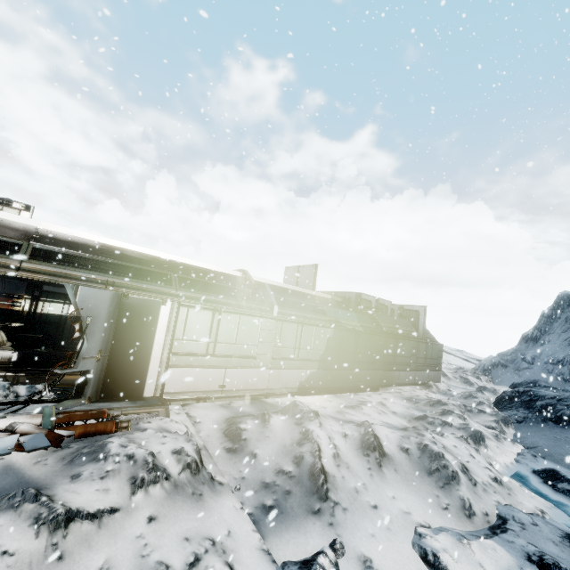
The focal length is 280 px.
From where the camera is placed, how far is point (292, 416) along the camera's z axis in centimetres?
798

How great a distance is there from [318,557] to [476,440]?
332 inches

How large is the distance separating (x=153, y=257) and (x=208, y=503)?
808 cm

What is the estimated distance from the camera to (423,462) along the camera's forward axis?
294 inches

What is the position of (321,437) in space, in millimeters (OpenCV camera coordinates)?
(911, 3856, 7195)

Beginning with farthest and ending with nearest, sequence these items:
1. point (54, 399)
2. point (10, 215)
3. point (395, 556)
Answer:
point (10, 215), point (54, 399), point (395, 556)

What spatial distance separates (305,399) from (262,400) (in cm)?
191

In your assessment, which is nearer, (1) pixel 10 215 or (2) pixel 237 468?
(2) pixel 237 468

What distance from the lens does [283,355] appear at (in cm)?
1067

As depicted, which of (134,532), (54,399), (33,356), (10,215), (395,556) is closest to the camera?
(134,532)

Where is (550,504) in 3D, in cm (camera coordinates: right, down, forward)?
(709, 586, 761)

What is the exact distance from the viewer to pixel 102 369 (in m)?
7.09

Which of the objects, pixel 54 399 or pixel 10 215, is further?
pixel 10 215

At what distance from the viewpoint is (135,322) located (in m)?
7.69

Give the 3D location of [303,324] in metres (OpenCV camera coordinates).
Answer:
(0.72, 1.57, 11.30)

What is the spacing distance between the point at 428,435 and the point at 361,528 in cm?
447

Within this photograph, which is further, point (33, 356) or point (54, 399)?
point (33, 356)

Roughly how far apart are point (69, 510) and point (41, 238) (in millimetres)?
7569

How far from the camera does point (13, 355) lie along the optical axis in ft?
35.3

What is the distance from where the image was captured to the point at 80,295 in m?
6.24

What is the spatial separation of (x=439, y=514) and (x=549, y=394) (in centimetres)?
1528

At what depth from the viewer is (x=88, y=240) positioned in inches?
364

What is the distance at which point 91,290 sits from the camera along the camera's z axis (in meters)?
6.49
